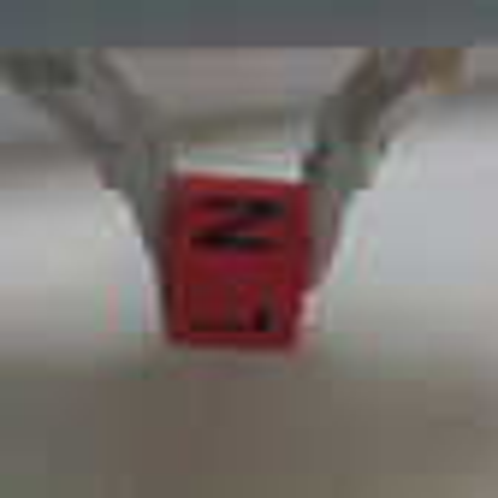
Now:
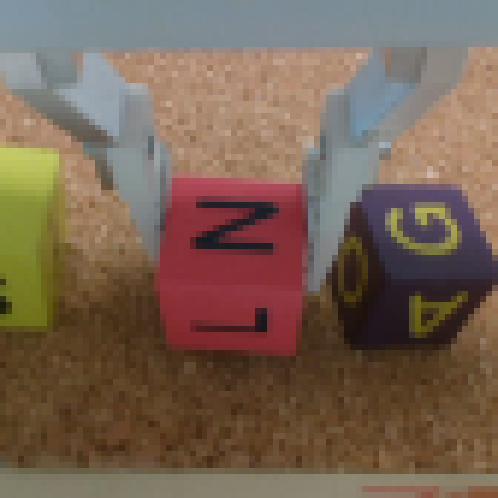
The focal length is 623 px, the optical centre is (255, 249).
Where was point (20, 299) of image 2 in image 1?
out of view
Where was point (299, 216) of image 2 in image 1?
moved
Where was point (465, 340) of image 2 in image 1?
out of view
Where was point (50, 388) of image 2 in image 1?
out of view
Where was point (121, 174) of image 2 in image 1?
moved
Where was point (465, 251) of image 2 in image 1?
out of view
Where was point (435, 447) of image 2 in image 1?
out of view
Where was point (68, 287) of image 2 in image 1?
out of view
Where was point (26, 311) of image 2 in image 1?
out of view
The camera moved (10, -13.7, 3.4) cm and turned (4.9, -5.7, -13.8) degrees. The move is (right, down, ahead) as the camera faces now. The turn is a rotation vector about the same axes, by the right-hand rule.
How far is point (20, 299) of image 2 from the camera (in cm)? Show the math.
Match in image 1: out of view, so can't triangulate
Estimated depth ~ 16.0 cm
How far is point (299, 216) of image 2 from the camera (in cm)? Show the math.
Match in image 1: it moved, so can't triangulate
Estimated depth ~ 15.9 cm
